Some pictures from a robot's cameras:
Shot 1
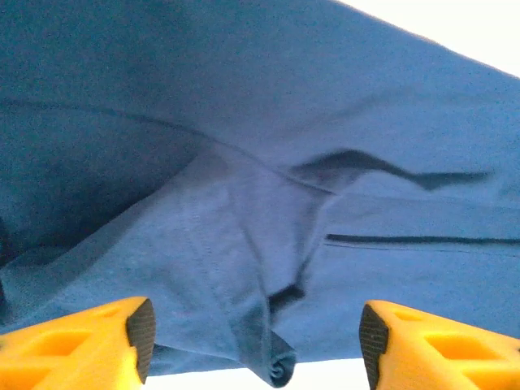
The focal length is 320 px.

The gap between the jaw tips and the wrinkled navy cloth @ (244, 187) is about 3.7 inches.
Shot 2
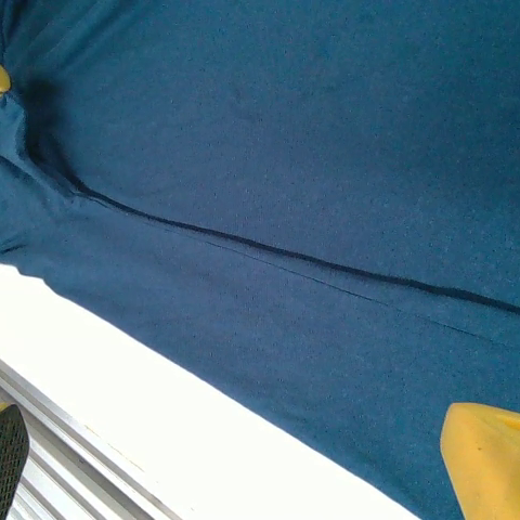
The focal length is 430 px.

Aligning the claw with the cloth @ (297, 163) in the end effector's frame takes 1.6 inches to the right and 0.6 inches up.
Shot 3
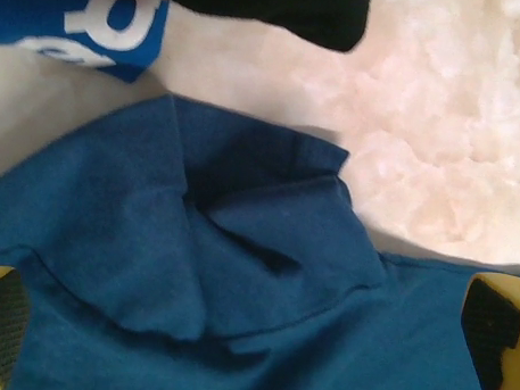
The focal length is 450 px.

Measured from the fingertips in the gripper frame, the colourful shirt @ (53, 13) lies 2.4 inches to the left, 1.7 inches up and 3.0 inches forward.
